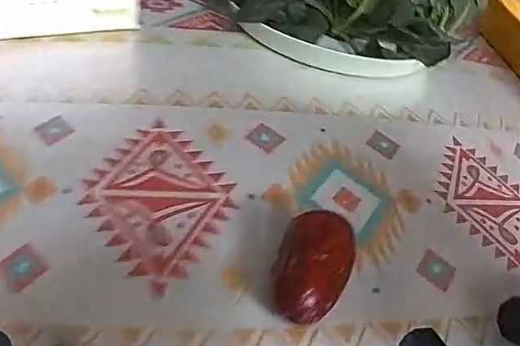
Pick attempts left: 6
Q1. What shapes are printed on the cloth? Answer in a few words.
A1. Diamonds with jagged edges

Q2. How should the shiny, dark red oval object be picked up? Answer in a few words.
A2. Gently, without squeezing hard

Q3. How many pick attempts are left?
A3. There are 6 pick attempts left.

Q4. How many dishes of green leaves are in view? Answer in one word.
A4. One

Q5. Would the red date at 313,266 make it through a 60 millimetres-wide passage? Yes or no?
A5. yes

